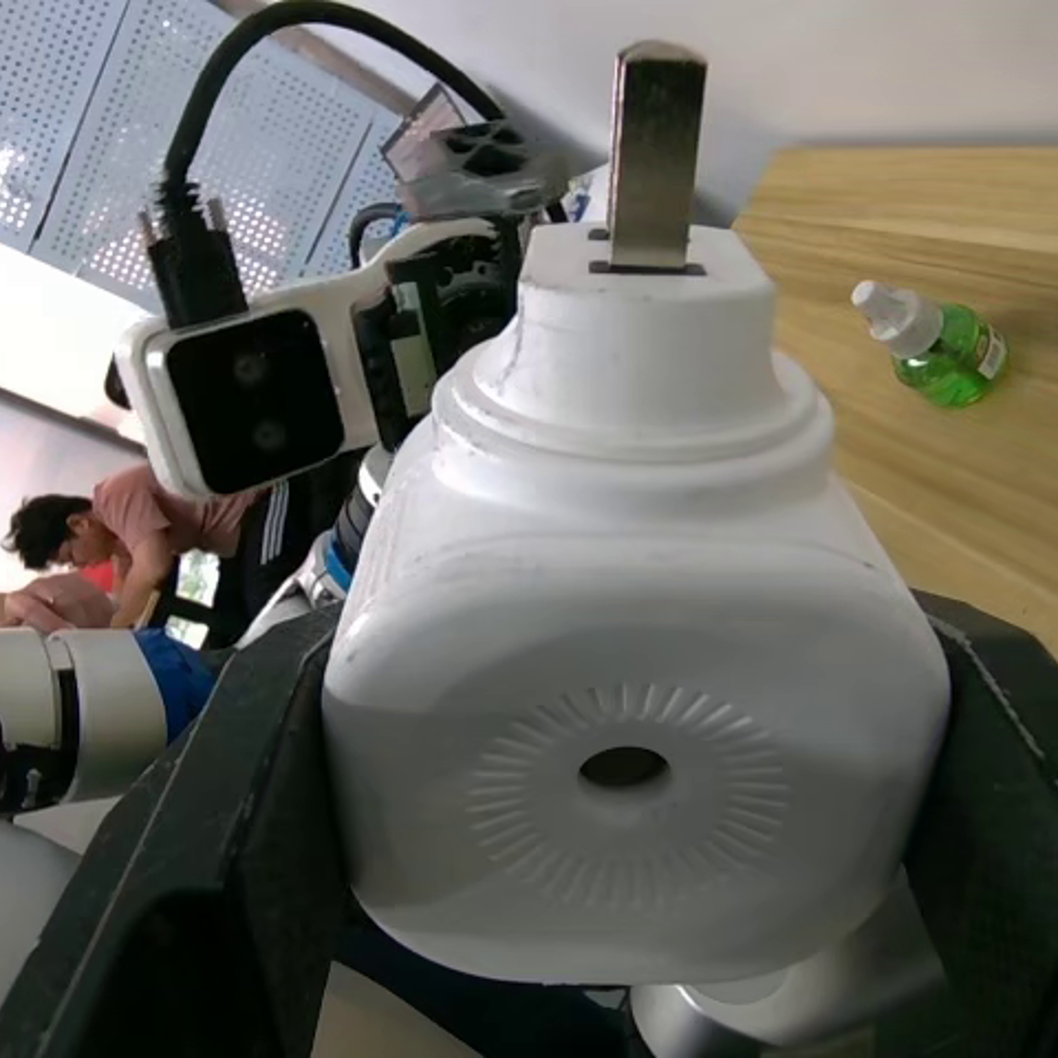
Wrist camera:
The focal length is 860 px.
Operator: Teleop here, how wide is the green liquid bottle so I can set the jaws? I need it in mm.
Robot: 40
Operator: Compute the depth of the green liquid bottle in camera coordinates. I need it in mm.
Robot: 388
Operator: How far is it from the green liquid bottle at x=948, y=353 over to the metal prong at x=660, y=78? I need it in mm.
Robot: 369
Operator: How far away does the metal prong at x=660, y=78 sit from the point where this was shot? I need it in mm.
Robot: 69
